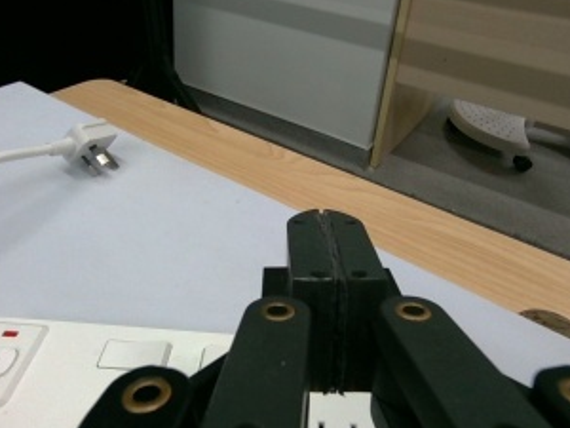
<question>Give the pixel coordinates of a plug.</question>
<answer>[92, 149]</answer>
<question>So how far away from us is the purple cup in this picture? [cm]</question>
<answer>No purple cup in view</answer>
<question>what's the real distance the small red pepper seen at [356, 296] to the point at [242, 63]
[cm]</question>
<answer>No small red pepper visible</answer>
